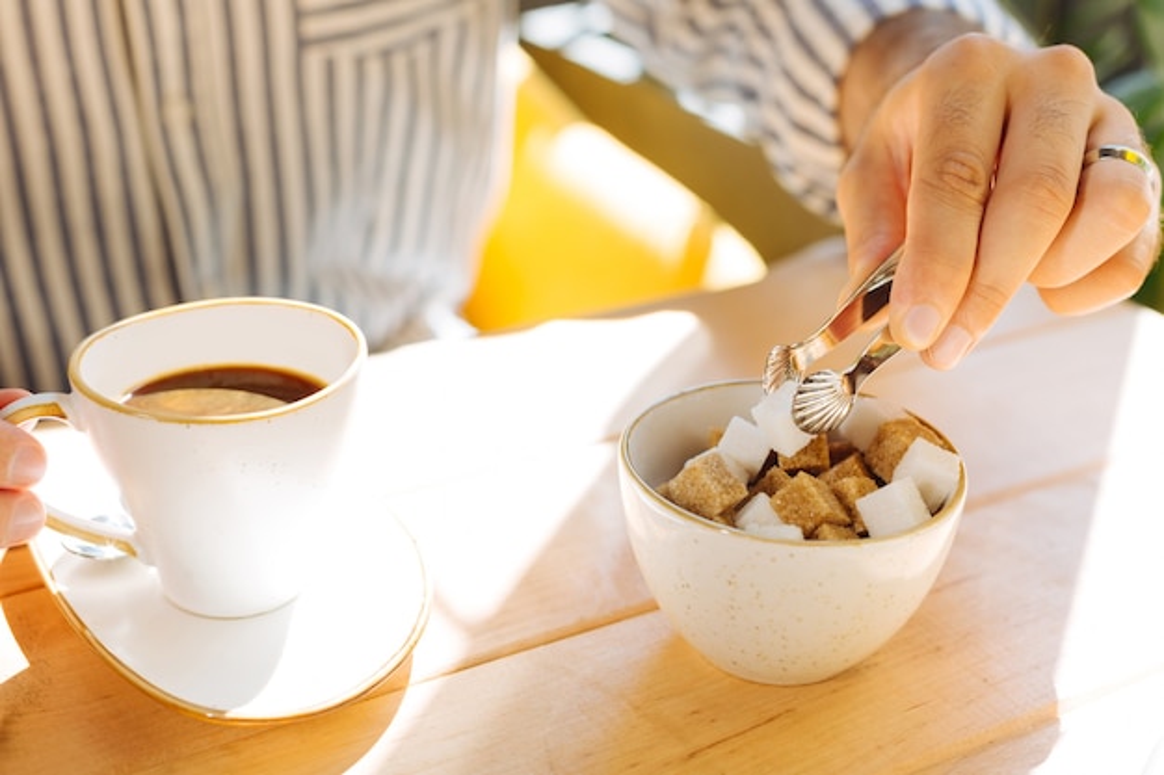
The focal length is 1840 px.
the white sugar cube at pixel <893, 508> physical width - 1.5 cm
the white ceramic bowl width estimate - 10.2 cm
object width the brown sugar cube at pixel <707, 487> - 2.1 cm
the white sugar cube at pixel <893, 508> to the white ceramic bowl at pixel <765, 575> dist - 4.8 cm
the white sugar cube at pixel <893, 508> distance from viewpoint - 57.9 cm
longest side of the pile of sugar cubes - 9.9 cm
